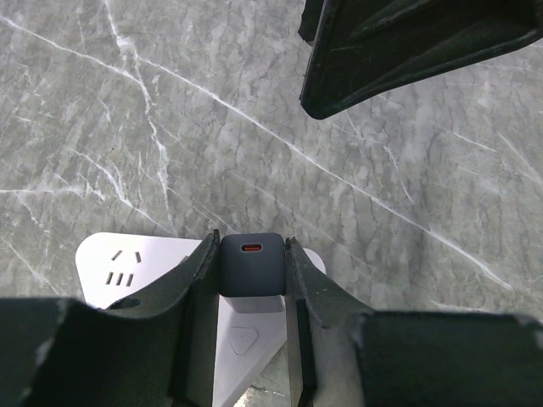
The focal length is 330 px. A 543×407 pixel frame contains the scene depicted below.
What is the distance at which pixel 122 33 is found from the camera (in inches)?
11.71

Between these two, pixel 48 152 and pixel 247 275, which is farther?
pixel 48 152

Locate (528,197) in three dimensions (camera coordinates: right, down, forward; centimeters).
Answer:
(17.1, -0.5, 21.8)

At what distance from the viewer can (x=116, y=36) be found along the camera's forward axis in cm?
29.7

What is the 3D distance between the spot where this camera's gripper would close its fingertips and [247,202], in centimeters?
8.9

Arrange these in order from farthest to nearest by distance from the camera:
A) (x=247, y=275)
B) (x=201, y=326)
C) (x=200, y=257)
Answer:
(x=247, y=275) → (x=200, y=257) → (x=201, y=326)

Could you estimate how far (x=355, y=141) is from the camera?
24.2 centimetres

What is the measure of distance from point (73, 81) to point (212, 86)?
0.411ft

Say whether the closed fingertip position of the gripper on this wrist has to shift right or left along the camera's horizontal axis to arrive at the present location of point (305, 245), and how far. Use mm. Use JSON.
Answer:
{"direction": "right", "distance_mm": 30}

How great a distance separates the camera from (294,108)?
256 millimetres

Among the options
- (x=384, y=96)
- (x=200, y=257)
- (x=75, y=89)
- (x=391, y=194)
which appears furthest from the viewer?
(x=75, y=89)

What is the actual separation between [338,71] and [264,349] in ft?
0.471

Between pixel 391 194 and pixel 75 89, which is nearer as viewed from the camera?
pixel 391 194

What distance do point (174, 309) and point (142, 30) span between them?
11.96 inches

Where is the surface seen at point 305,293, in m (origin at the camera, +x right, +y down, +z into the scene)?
(0.009, 0.023, 0.085)

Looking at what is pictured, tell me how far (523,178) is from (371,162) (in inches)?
4.00

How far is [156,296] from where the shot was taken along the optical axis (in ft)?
0.269

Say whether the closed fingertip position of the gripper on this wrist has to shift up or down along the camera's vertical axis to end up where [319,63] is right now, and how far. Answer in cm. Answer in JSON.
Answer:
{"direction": "up", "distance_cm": 6.9}

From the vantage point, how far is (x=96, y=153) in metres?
0.260

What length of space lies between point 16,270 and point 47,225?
0.121 feet

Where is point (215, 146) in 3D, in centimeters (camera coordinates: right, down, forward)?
(-4.1, -4.5, 25.2)

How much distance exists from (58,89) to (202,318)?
0.954ft

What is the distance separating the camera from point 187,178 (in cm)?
24.5

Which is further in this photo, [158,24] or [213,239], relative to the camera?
[158,24]

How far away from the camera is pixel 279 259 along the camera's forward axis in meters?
0.139

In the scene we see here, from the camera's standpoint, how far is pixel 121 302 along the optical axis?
0.077 m

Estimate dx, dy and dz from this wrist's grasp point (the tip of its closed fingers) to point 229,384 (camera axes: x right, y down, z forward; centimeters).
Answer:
(-1.6, 7.9, 2.8)
